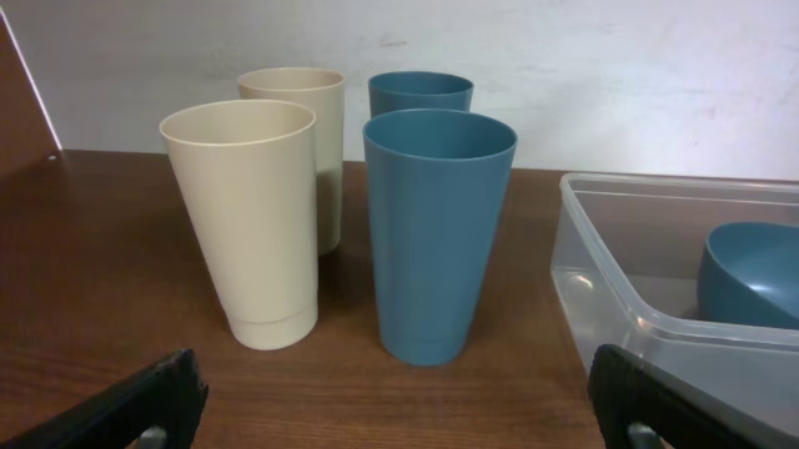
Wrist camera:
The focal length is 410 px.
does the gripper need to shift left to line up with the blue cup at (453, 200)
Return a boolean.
false
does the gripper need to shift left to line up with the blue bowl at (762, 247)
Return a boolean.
false
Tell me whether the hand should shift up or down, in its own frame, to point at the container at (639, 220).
down
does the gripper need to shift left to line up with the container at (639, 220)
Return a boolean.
false
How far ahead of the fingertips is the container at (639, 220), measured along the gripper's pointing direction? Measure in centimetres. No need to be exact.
26 cm
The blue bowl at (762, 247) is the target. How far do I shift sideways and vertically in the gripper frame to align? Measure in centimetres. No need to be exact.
right: 32 cm, then down: 10 cm
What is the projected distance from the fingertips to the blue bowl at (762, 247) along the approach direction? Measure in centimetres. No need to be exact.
24 cm
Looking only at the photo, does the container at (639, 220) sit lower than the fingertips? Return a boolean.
false
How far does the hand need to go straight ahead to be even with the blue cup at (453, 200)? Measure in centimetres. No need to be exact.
13 cm
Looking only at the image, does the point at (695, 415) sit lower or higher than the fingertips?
lower
